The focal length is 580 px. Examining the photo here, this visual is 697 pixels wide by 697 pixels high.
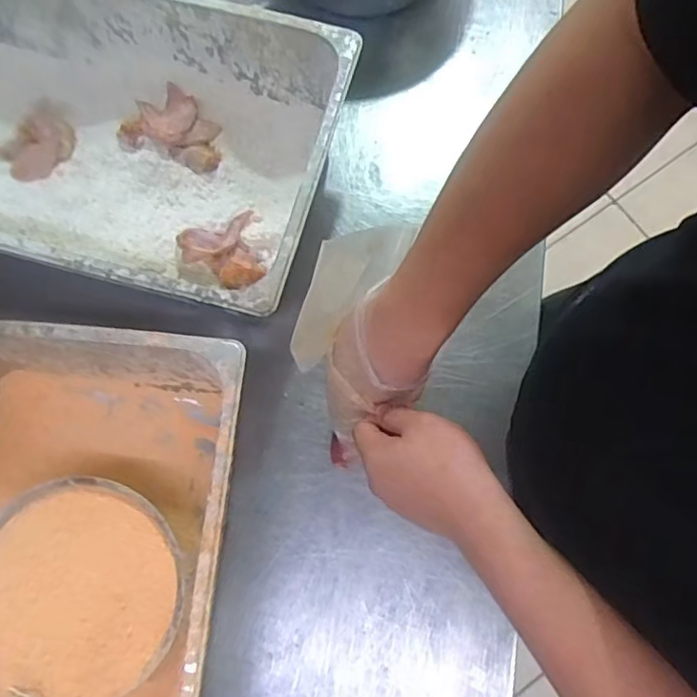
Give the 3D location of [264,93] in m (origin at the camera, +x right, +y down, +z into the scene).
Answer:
(-0.104, -0.316, 0.723)

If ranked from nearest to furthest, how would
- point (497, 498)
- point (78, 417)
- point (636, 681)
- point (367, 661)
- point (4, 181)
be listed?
point (636, 681) → point (497, 498) → point (367, 661) → point (78, 417) → point (4, 181)

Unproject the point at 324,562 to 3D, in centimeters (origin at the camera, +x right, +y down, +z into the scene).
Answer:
(-2.6, 23.4, 63.4)

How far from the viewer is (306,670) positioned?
23.94 inches

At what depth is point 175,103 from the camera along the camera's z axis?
69.9 cm

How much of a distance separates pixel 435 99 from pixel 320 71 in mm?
183

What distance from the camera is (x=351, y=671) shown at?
0.606 metres

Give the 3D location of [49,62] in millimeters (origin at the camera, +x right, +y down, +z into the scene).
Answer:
(-407, -389, 793)

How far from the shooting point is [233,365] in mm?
534

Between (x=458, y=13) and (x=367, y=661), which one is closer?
(x=367, y=661)

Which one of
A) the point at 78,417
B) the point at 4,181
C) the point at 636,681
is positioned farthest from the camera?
the point at 4,181

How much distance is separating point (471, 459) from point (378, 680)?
1.084 ft

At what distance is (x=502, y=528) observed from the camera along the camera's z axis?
380 mm

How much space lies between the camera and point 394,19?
2.528ft

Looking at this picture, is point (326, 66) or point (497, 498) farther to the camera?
point (326, 66)

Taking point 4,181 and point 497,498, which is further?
point 4,181

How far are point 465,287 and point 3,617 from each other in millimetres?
535

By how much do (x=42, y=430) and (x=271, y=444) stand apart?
26.1cm

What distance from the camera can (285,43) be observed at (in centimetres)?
63.9

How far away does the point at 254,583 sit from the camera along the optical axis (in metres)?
0.629

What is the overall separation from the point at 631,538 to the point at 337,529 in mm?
307

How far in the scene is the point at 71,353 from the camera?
1.902 ft

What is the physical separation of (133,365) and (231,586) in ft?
0.852
